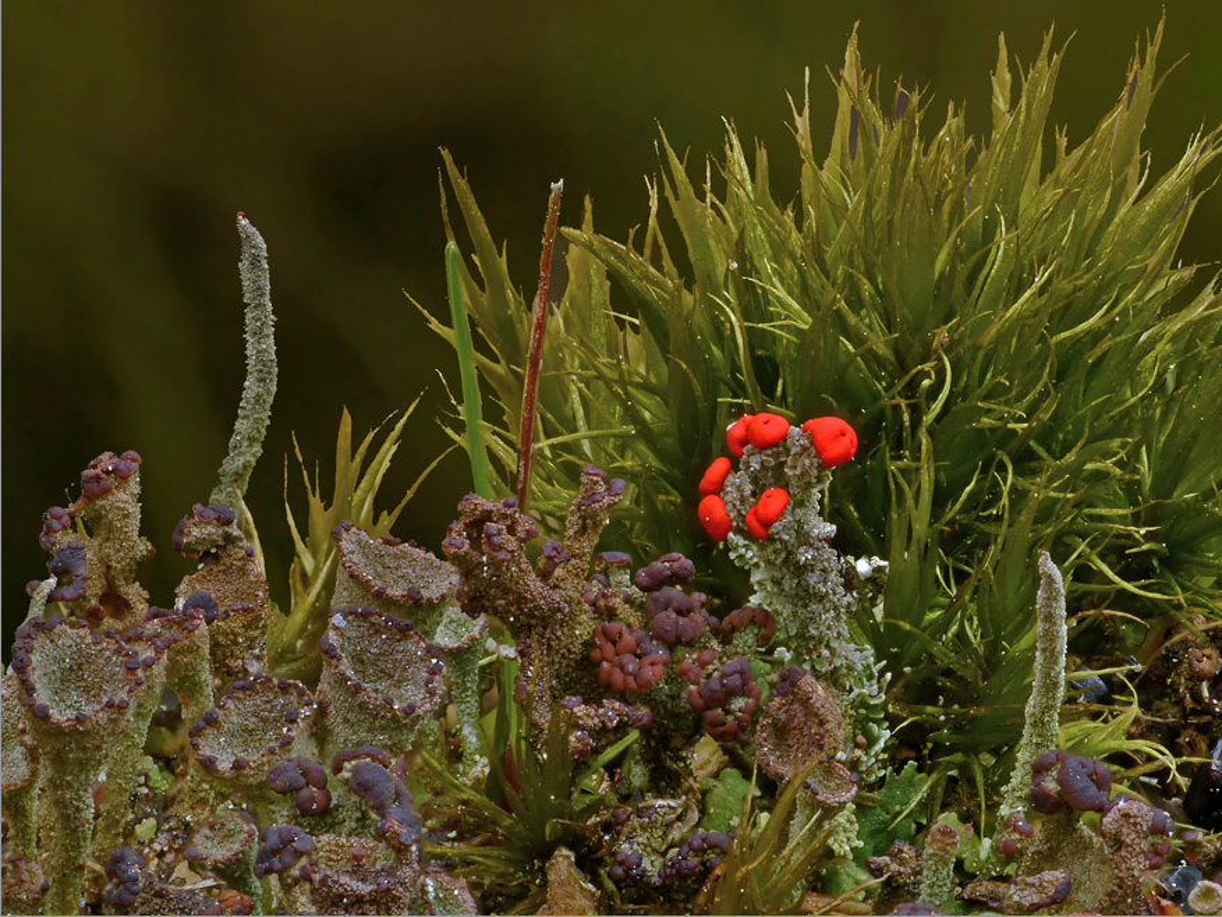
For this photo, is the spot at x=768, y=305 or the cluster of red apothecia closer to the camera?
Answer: The closer one is the cluster of red apothecia.
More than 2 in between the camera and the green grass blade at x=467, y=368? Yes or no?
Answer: Yes.
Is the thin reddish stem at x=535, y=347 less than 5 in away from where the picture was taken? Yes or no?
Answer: Yes.
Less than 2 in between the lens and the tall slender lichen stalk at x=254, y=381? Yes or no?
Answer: No.
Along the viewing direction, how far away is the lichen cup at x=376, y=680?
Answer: The depth is 3.0 in.
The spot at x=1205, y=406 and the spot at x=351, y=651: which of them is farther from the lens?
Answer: the spot at x=1205, y=406
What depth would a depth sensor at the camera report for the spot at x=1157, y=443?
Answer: Depth: 3.9 in.
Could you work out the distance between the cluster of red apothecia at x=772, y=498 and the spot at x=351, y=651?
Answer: Approximately 0.7 in.
